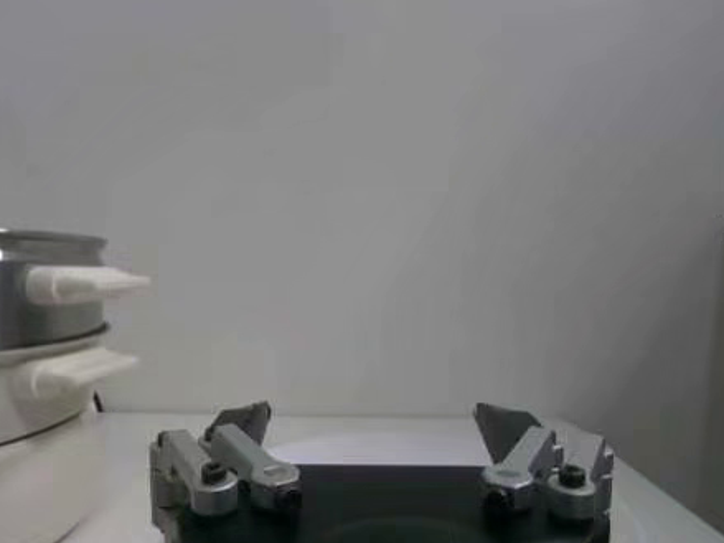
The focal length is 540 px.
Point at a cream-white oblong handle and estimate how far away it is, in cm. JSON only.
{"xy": [58, 284], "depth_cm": 34.8}
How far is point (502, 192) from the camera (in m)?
0.744
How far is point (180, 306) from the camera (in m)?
0.728
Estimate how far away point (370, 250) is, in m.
0.736
